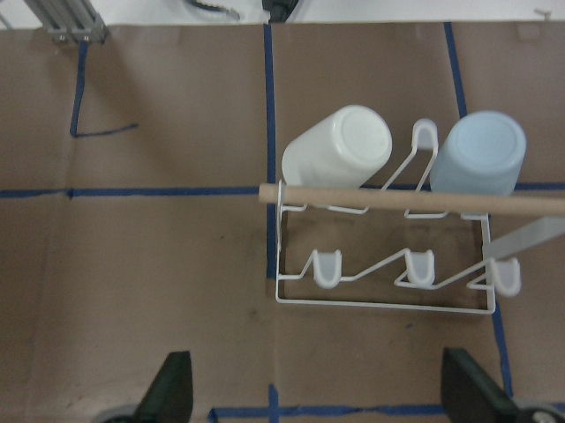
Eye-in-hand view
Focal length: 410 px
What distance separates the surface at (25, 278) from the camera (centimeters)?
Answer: 44.9 centimeters.
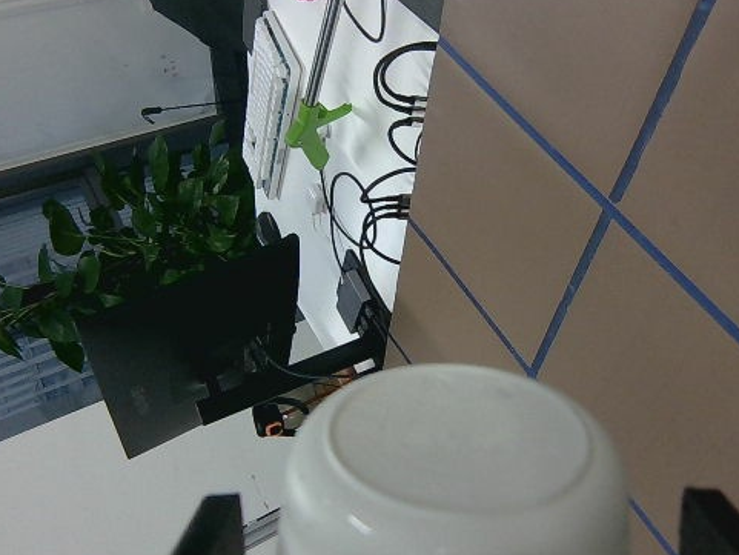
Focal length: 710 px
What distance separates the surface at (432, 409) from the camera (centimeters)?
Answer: 13.6 centimeters.
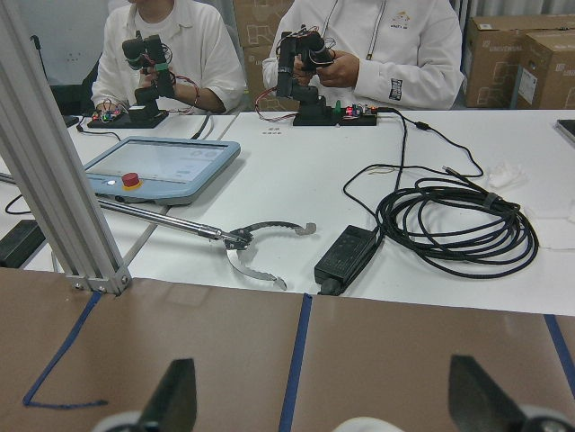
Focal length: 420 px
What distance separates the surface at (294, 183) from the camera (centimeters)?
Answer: 78.2 centimeters.
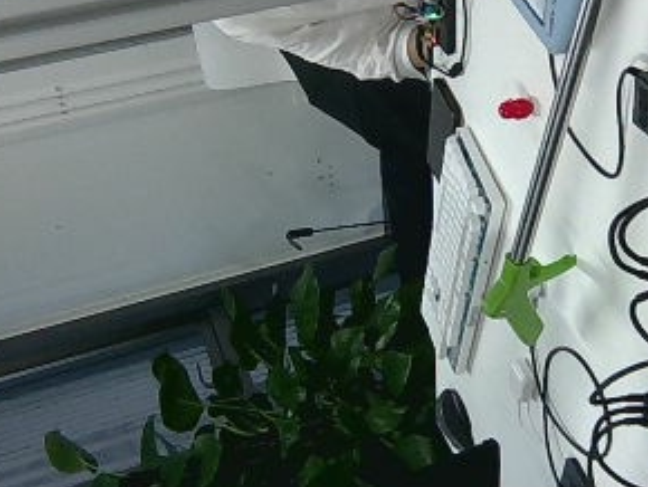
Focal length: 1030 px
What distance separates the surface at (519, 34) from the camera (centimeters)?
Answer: 103.3 centimeters.
